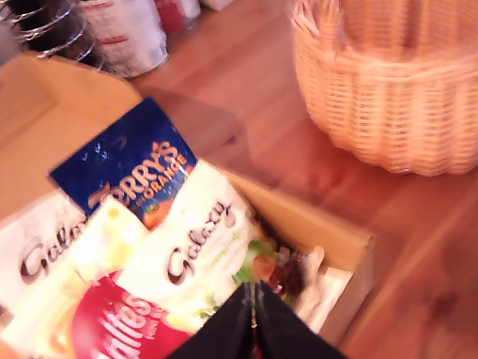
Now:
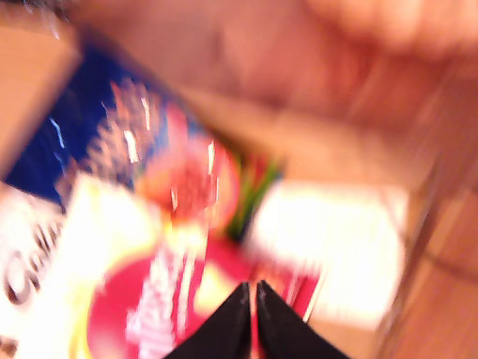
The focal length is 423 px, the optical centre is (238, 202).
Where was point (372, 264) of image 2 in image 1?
hidden
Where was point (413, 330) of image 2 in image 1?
out of view
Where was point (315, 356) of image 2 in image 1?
on the gripper
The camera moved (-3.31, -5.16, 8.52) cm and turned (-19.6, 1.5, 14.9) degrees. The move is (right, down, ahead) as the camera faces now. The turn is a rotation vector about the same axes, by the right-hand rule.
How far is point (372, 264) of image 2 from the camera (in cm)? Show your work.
Same point in image 1: hidden, so can't triangulate
Depth ~ 24.7 cm
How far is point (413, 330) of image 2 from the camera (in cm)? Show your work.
Same point in image 1: out of view, so can't triangulate
Depth ~ 23.3 cm
